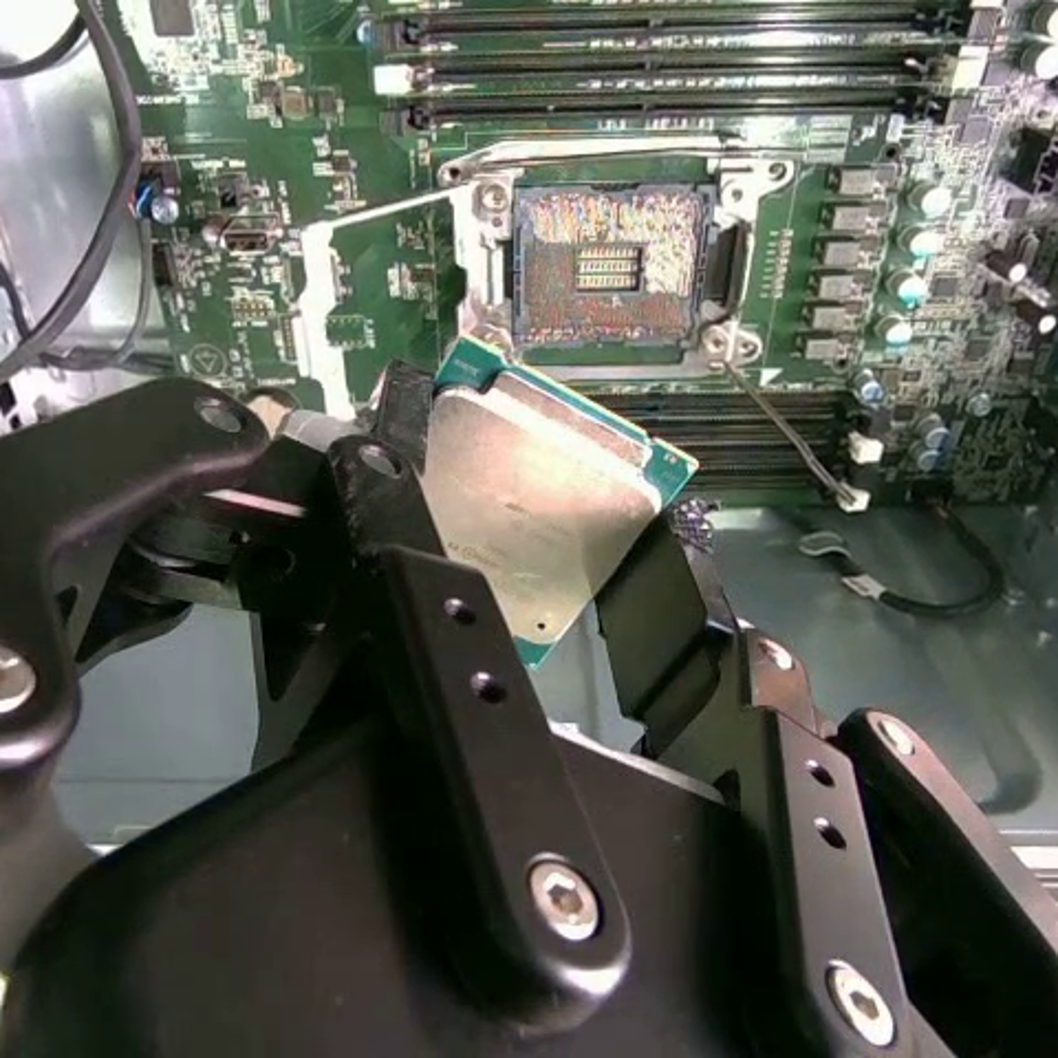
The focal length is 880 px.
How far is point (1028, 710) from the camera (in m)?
0.24
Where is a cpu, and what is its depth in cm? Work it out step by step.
Location: (543, 497)
Edge pixels: (430, 411), (615, 564)
Span in the image = √((615 − 430)² + (564 − 411)²) = 240 px
True span ≈ 4.2 cm
Distance from the camera = focal length × true span ÷ span in the image = 880 × 4.2 ÷ 240 = 15.4 cm
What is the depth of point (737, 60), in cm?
23.3
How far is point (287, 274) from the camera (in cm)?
27.4
